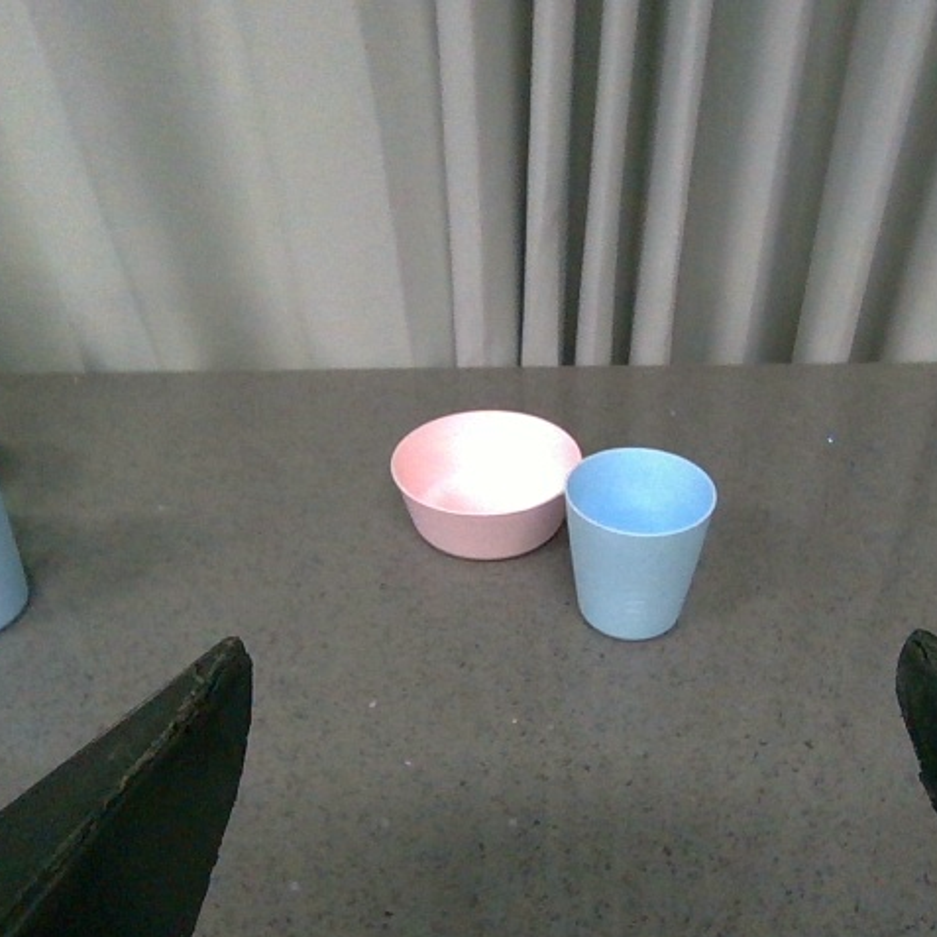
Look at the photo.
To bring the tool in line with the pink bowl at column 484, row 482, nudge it left.
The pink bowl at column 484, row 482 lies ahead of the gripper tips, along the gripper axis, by 0.396 m.
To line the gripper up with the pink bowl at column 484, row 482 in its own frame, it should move 0.025 m left and 0.205 m down.
